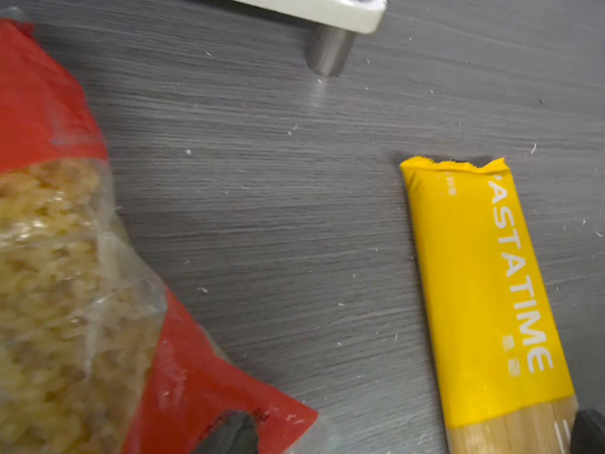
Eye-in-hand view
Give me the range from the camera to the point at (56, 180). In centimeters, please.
16.8
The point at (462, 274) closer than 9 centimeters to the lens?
No.
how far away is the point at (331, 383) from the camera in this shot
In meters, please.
0.203
